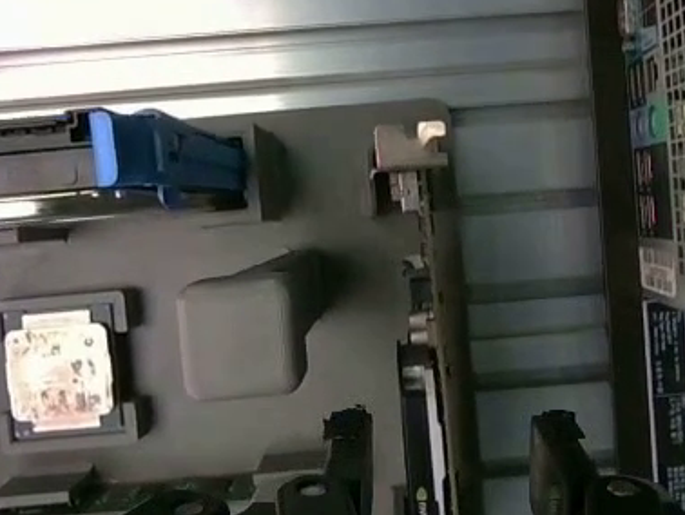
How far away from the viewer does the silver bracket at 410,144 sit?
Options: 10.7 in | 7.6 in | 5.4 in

7.6 in

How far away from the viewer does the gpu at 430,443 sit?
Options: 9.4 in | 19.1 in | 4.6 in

9.4 in

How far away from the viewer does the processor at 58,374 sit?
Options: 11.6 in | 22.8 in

11.6 in

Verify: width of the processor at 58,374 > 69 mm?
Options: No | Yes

No

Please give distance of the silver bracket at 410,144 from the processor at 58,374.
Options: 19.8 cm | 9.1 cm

19.8 cm

